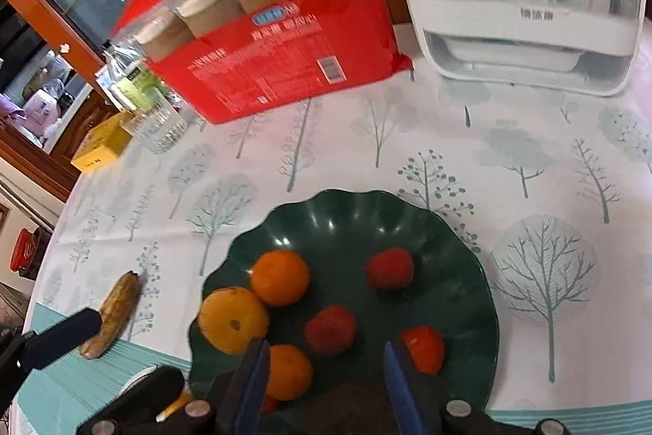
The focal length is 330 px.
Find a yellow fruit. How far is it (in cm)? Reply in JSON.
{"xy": [231, 318], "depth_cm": 22.7}
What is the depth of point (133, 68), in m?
0.444
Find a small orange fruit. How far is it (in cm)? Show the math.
Position in the image: (278, 274)
Endpoints: (250, 278), (309, 278)
Size in the image = 309 - 250 = 59 px
True size: about 4.6 cm
Distance from the camera = focal length * true size / size in the image = 330 * 4.6 / 59 = 25.7 cm
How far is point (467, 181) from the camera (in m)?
0.259
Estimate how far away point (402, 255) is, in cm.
22.2
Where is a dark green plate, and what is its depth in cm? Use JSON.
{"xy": [338, 228], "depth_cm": 26.8}
